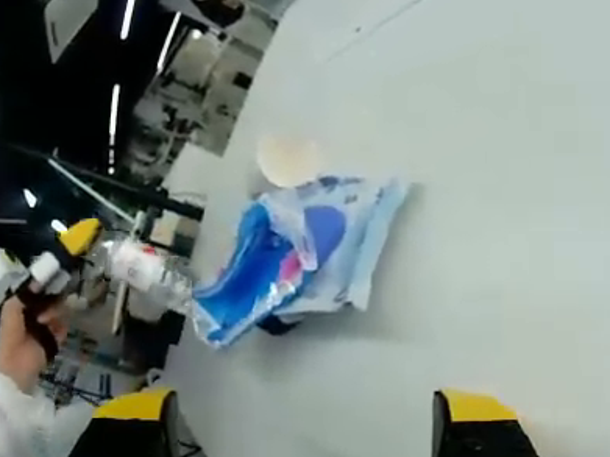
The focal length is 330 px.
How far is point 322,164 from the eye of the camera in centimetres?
35.1

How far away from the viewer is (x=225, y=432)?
1.062 ft

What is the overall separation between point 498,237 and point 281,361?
21.3 cm

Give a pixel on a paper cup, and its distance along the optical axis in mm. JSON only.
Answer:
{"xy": [287, 161], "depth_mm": 329}

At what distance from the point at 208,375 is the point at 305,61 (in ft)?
1.78

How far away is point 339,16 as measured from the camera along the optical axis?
0.49 metres

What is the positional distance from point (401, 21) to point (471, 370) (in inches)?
13.98

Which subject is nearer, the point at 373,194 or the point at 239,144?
the point at 373,194

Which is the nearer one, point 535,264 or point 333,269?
point 535,264

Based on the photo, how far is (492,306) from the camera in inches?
5.68

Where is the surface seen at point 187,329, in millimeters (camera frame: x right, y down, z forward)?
(-221, 190, 576)

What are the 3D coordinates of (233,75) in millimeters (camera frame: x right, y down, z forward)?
(-1029, -2245, 4390)

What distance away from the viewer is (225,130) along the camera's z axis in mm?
4601

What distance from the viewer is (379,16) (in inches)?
14.27

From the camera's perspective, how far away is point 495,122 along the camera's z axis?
0.18 meters

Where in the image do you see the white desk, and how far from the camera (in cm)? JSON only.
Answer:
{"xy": [560, 178], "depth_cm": 13.0}

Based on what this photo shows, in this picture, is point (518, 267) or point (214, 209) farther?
point (214, 209)

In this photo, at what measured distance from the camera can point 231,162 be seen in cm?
71.4

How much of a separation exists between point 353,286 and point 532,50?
0.20 metres
